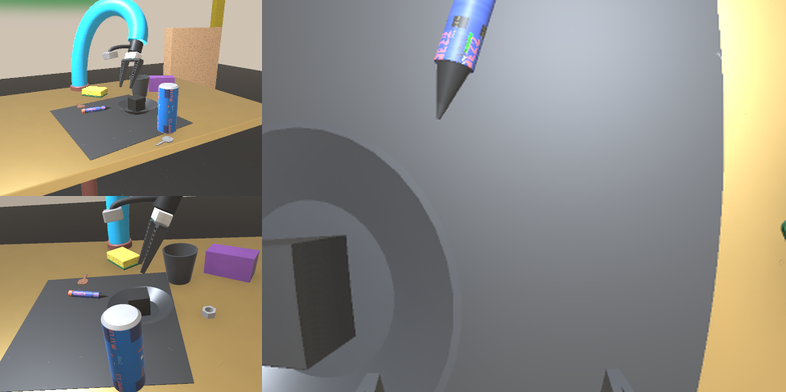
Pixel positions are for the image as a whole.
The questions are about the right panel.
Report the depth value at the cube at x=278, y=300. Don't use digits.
thirteen centimetres
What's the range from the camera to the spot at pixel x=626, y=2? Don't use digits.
seventeen centimetres
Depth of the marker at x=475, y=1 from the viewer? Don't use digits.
sixteen centimetres
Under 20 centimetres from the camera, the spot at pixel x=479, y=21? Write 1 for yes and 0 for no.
1
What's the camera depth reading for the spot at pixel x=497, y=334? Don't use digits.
seventeen centimetres
